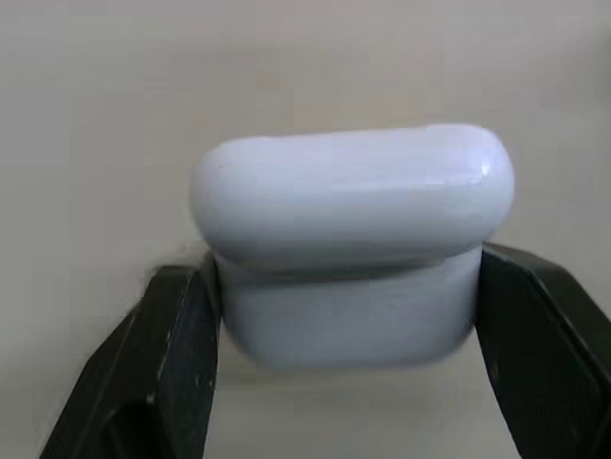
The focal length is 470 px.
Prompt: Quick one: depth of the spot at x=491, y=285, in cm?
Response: 8.3 centimetres

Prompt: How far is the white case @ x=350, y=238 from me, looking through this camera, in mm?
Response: 70 millimetres

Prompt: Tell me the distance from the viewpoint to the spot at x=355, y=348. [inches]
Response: 3.4 inches

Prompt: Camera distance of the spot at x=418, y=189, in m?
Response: 0.068 metres

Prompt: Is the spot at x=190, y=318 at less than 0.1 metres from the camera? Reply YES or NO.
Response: YES

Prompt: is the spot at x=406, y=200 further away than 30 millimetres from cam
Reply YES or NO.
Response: YES

